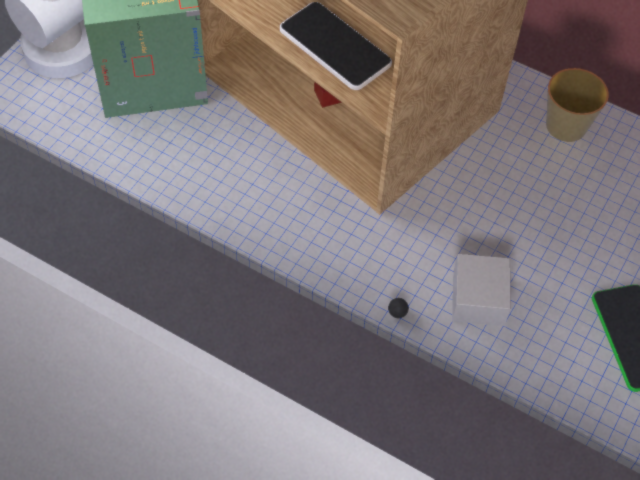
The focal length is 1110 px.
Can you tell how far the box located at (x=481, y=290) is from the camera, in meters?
Approx. 1.50 metres.
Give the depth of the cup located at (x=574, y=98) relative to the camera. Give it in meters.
Approx. 1.71 metres.
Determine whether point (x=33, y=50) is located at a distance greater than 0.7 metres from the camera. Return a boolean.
True
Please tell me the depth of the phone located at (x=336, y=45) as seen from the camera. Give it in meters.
Approx. 1.53 metres.
